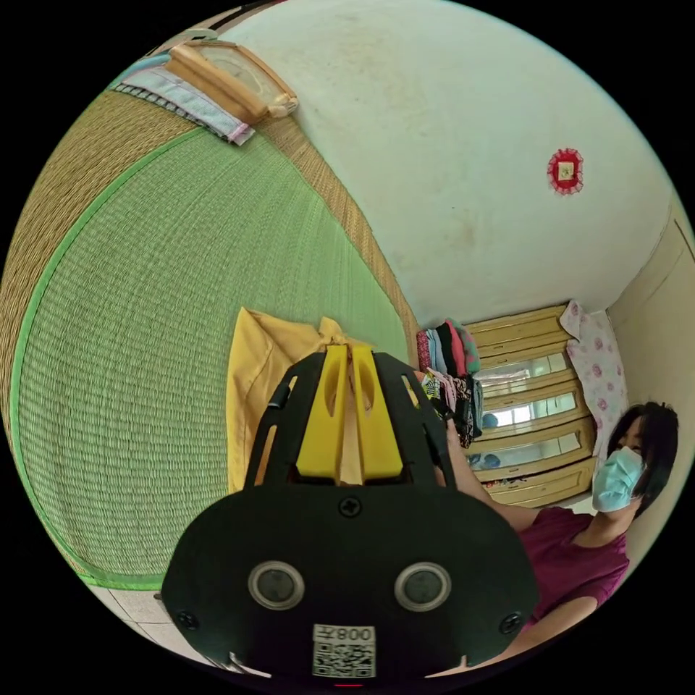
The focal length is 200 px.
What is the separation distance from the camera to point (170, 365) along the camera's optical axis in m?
0.198

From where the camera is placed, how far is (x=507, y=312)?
2.183 meters

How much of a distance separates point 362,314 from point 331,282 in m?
0.234

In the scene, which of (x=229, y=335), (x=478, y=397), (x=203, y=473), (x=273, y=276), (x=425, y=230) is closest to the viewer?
(x=203, y=473)

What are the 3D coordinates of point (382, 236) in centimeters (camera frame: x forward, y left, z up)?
(126.5, -23.3, 80.4)

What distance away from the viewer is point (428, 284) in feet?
5.845

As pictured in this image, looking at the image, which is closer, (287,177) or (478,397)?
(287,177)

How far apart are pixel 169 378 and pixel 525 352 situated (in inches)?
118.87

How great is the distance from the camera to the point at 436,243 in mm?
1300

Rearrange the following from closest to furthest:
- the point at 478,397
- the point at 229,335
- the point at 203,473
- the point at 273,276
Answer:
the point at 203,473, the point at 229,335, the point at 273,276, the point at 478,397

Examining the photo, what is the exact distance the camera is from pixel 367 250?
3.447 ft

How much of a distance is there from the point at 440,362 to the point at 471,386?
399mm

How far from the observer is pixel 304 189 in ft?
1.825

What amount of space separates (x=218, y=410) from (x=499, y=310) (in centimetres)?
291.0

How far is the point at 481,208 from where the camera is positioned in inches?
37.40

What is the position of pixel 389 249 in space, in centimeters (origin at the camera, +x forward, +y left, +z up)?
(138.2, -30.3, 76.6)

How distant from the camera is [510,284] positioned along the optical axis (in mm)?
1660

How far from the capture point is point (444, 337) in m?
1.965

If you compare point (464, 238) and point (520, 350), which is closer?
point (464, 238)

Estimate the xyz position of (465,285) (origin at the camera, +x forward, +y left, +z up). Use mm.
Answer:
(1756, -1147, 661)

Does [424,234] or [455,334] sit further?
[455,334]

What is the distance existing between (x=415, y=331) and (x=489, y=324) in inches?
45.47

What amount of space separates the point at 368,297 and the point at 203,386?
810 mm
